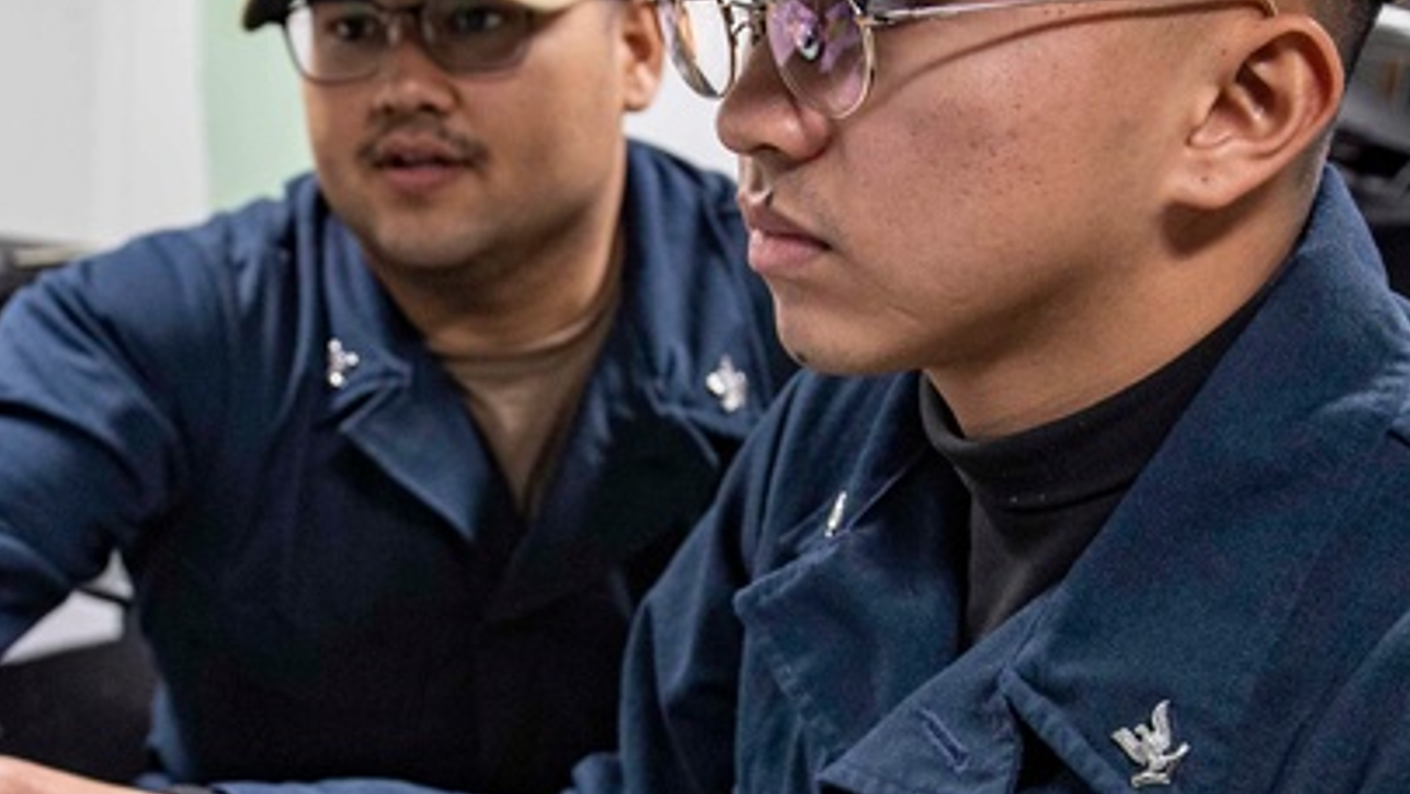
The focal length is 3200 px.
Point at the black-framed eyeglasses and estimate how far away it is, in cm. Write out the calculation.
Location: (837, 26)
Endpoints: (670, 33), (1269, 5)
Size in the image = sqrt((1269 - 670)^2 + (33 - 5)^2) = 600 px
True size: about 18.2 cm
Depth = focal length * true size / size in the image = 3200 * 18.2 / 600 = 97.1 cm
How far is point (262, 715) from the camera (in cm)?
146.3
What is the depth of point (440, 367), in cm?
142.0
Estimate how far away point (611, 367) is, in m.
1.424
